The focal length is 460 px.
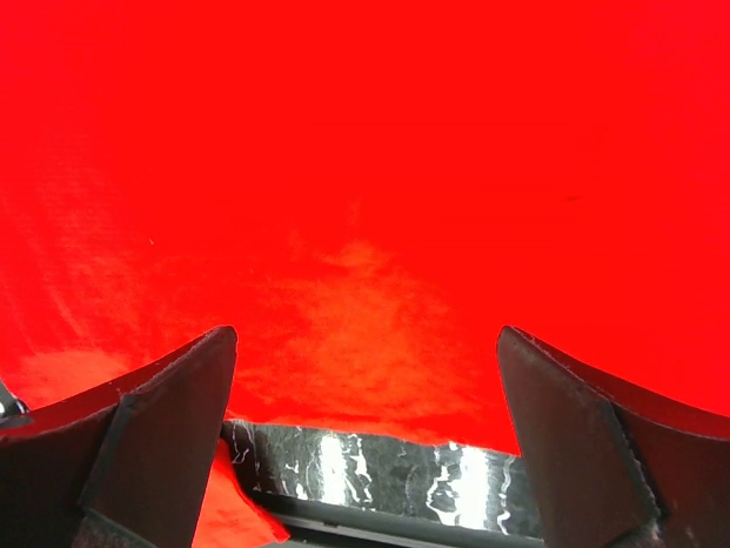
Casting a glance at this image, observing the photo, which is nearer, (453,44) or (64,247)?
(453,44)

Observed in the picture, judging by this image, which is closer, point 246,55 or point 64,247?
point 246,55

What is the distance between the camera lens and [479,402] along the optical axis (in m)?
0.271

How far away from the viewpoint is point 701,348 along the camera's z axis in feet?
0.754

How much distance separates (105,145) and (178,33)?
3.25 inches

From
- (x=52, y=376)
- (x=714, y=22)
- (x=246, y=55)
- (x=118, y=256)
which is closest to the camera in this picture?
(x=714, y=22)

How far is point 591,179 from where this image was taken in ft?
0.715

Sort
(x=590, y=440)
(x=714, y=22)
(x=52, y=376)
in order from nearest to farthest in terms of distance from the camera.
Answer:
1. (x=590, y=440)
2. (x=714, y=22)
3. (x=52, y=376)

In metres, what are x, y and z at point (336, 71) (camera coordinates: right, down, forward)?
(-0.014, -0.101, 0.230)

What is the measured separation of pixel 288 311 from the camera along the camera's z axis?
0.283 metres

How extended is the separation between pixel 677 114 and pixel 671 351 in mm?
117

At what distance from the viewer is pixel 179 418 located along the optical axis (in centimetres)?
10.6

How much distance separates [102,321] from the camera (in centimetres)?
32.3

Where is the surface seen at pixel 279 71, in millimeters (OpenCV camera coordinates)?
(-44, -104, 237)

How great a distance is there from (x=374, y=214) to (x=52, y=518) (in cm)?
20.3

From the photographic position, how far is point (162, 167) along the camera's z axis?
0.891 ft

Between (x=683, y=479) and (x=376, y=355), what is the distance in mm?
221

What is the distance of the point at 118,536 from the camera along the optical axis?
81 mm

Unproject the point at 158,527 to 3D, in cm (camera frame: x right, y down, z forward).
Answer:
(-4.3, 5.3, 9.5)

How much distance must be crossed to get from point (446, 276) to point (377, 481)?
156mm

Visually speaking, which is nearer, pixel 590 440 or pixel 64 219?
pixel 590 440

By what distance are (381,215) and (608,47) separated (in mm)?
129

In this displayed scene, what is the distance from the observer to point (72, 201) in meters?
0.296
